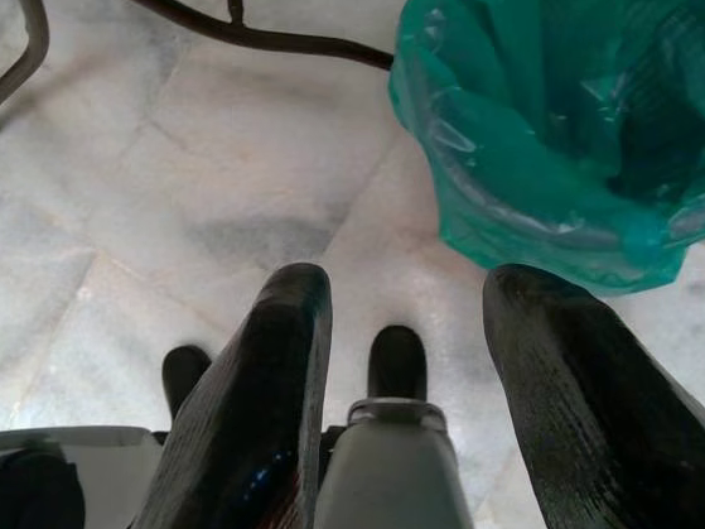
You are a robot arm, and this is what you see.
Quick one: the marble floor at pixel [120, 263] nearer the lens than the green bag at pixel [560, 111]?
no

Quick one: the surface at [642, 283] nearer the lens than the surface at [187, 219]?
yes

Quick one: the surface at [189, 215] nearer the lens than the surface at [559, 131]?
no

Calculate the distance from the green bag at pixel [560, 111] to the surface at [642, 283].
About 221 millimeters.

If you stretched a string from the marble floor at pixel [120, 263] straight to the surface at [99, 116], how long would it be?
Straight line: 215 millimeters.

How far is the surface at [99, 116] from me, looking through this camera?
Estimated at 692 millimeters.

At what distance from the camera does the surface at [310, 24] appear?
Looks like 674 millimeters.

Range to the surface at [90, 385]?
The camera is 664 millimeters from the surface at [90, 385].

